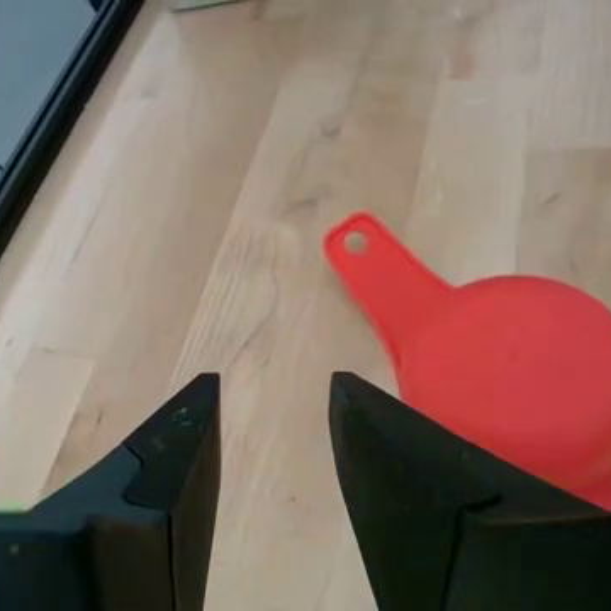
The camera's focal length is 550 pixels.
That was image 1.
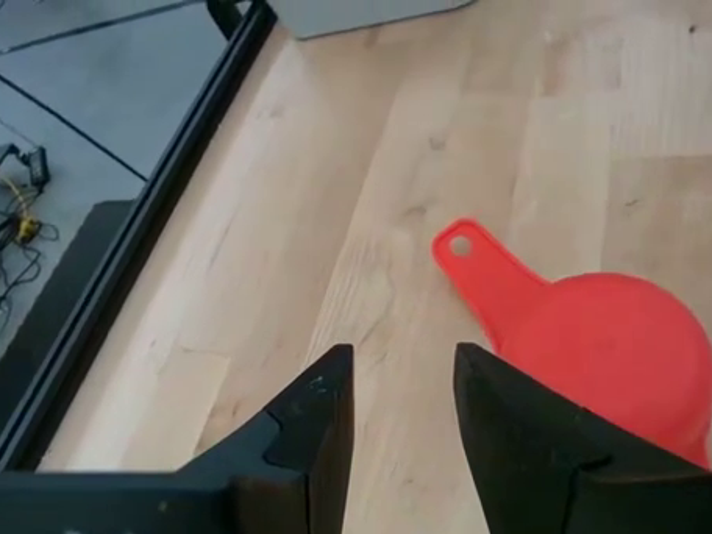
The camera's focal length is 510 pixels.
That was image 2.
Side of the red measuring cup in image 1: right.
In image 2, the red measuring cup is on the right.
